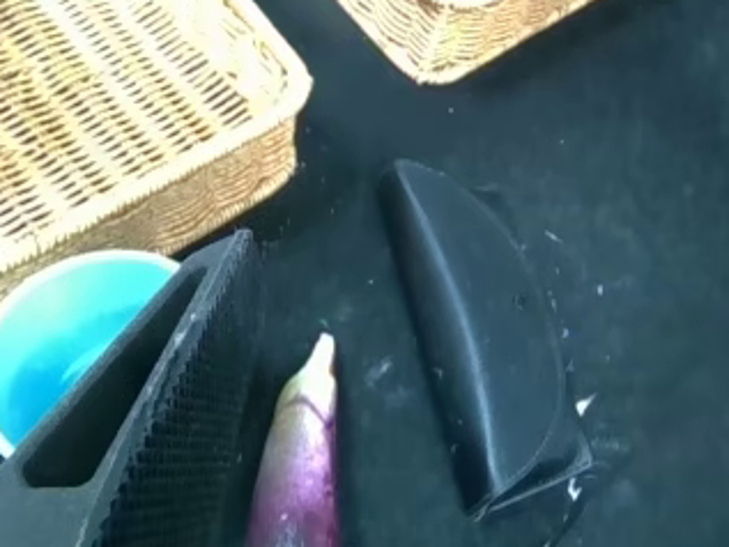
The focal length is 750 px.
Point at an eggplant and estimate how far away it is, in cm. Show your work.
Location: (297, 527)
Opposite edges: (254, 505), (336, 505)
Apparent size = 336 - 254 = 82 px
Physical size ≈ 3.2 cm
Depth = focal length × physical size / apparent size = 750 × 3.2 / 82 = 29.3 cm
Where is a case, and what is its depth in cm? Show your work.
Location: (479, 345)
Opposite edges: (443, 174), (532, 497)
Apparent size = √((532 - 443)² + (497 - 174)²) = 335 px
Physical size ≈ 16.6 cm
Depth = focal length × physical size / apparent size = 750 × 16.6 / 335 = 37.2 cm
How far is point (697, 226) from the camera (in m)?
0.462
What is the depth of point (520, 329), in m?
0.359
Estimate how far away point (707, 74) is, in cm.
52.4
